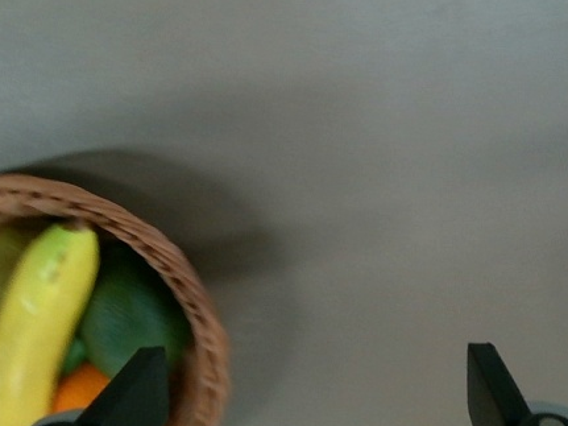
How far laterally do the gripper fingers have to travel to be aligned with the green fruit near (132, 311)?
Left: 11.9 centimetres
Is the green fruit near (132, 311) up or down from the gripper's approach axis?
Down
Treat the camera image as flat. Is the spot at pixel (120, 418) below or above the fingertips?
Below
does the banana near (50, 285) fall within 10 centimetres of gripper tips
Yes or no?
No
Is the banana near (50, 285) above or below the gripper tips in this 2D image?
Above
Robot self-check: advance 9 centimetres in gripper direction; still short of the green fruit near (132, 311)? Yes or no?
Yes
